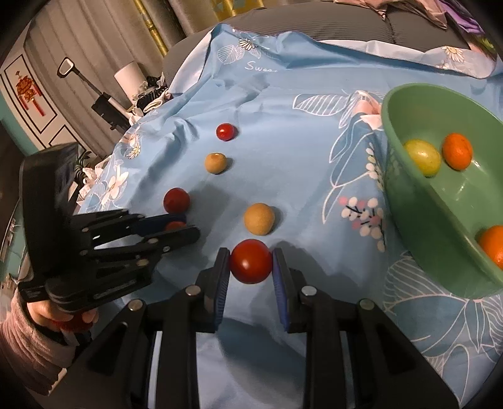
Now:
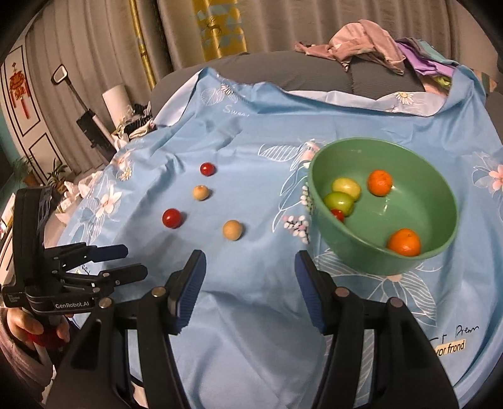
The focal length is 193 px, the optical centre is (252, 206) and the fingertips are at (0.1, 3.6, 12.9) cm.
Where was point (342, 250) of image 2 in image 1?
[427, 254]
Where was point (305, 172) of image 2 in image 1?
[365, 128]
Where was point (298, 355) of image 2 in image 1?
out of view
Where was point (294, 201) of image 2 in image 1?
[356, 172]
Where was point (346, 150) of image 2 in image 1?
[416, 101]
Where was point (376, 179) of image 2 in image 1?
[455, 145]
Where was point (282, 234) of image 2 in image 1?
[339, 228]
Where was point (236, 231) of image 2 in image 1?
[265, 223]
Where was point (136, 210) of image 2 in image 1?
[135, 193]
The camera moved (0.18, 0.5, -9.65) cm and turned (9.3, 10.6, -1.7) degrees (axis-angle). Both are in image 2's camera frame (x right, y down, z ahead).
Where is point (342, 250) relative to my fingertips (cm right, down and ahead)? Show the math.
In image 1: (427, 254)
Lens distortion: too large to triangulate
Depth ≈ 18.2 cm
Right of the camera ≈ 9.3 cm
Down from the camera ≈ 4.6 cm
From the fingertips = (right, down, depth) - fingertips = (9.3, 4.6, 18.2) - (0.1, 3.6, 12.9) = (9.2, 1.0, 5.3) cm
Between the fingers? no
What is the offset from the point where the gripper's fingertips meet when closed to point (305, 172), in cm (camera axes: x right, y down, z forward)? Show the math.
In image 1: (365, 128)
Lens distortion: too large to triangulate
Depth ≈ 27.6 cm
Right of the camera ≈ 7.8 cm
Down from the camera ≈ -5.0 cm
From the fingertips = (right, down, depth) - fingertips = (7.8, -5.0, 27.6) - (0.1, 3.6, 12.9) = (7.7, -8.6, 14.7) cm
Between the fingers? no
